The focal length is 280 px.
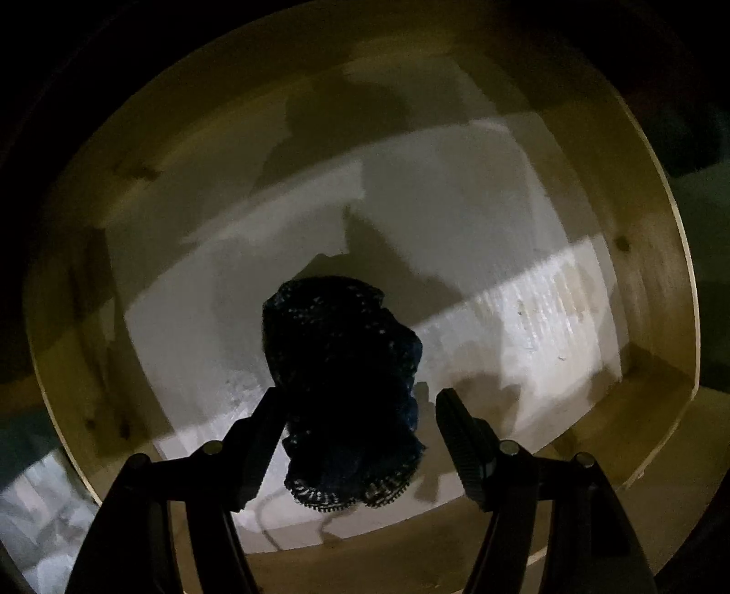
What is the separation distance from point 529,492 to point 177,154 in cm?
22.6

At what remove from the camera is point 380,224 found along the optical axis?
5.32 inches

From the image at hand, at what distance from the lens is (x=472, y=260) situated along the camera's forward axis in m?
0.134

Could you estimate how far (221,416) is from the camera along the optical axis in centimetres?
14.7

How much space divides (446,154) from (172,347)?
0.196m

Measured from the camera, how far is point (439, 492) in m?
0.152

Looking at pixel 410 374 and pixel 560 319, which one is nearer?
pixel 410 374

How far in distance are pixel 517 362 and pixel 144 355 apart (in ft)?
0.767

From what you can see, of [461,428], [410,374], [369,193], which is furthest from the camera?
[369,193]

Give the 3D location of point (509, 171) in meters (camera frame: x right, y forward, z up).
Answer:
(0.084, 0.126, 0.081)

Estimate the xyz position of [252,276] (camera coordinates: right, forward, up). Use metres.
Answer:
(-0.057, 0.140, 0.020)

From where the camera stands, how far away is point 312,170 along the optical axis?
13.2 cm

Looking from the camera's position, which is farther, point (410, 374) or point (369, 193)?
point (369, 193)

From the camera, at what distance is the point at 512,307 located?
13.5 cm

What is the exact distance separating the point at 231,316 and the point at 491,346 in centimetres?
14.2

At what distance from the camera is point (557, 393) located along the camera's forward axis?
14.2cm

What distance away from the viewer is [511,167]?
0.412 ft
